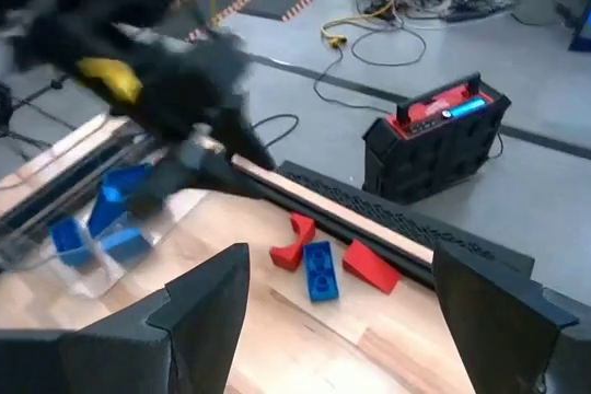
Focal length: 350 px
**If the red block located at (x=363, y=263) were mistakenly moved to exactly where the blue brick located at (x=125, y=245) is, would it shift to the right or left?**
left

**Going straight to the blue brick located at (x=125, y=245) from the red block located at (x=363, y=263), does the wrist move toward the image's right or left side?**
left

